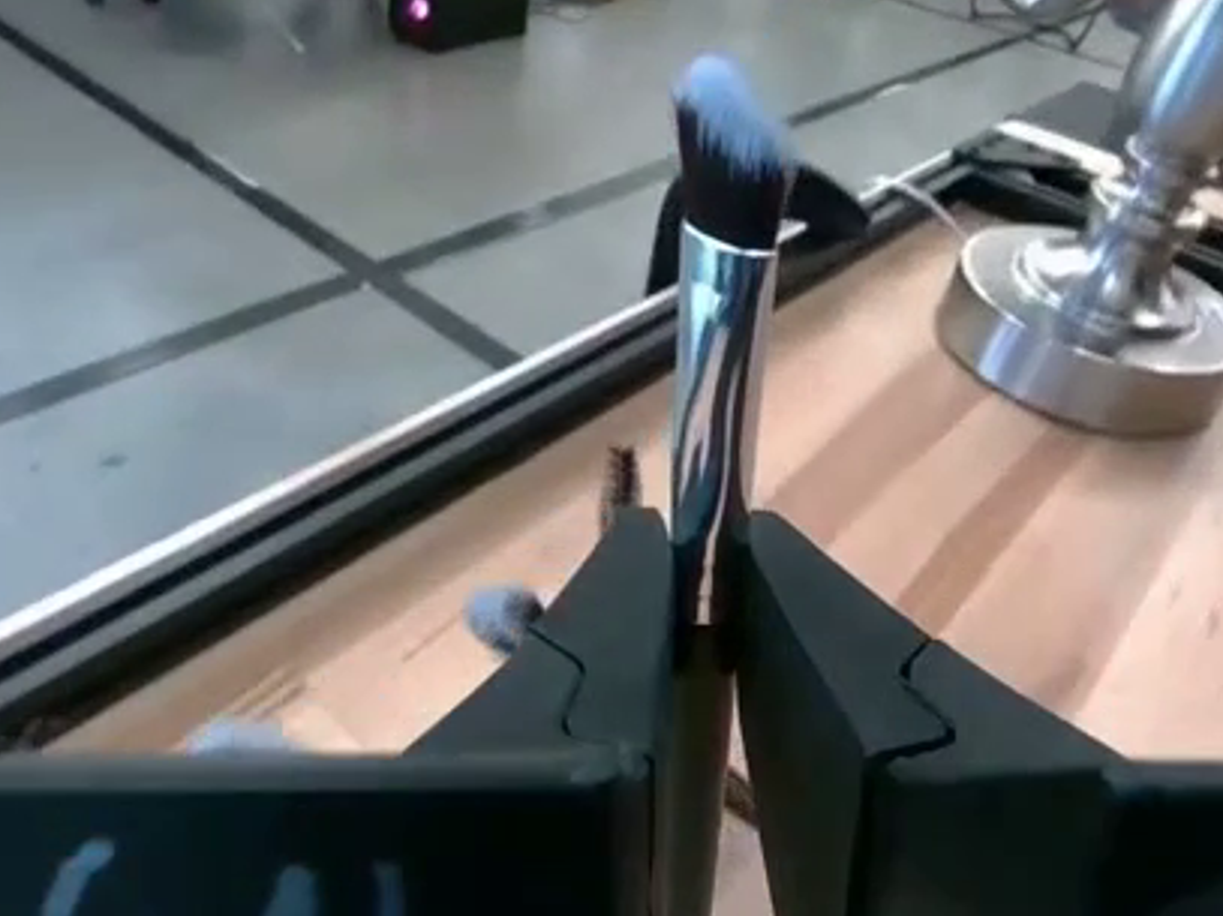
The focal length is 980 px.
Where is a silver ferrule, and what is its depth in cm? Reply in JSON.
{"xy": [728, 271], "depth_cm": 8.6}
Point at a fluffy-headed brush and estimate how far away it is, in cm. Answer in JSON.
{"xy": [734, 145], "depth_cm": 8.3}
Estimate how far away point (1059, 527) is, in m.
0.34
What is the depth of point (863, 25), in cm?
407.7
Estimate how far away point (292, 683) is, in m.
0.25
